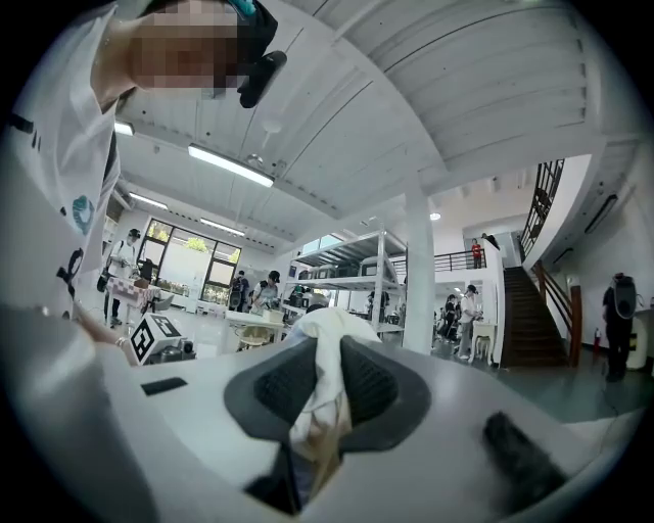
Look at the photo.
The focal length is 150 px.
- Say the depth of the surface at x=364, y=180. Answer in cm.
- 204.6 cm
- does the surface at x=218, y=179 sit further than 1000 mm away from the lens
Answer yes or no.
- Yes
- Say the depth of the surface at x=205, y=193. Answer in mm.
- 2639 mm
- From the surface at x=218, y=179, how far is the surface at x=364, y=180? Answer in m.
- 2.539 m
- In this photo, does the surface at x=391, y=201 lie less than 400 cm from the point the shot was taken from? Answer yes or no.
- Yes
